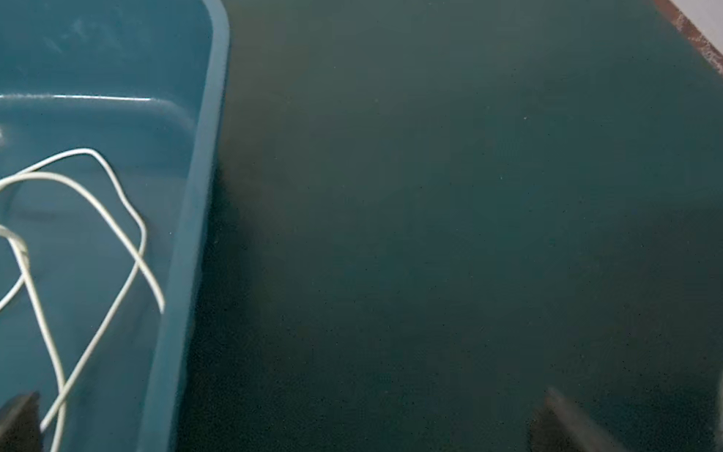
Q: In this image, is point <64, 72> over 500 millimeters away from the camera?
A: No.
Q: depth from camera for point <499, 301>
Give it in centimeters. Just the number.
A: 18.9
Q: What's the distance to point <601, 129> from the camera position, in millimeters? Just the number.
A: 238
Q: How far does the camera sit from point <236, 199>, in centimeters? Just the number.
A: 19.6
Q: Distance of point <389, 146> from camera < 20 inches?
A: Yes.
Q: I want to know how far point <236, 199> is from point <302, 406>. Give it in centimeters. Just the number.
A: 7.7
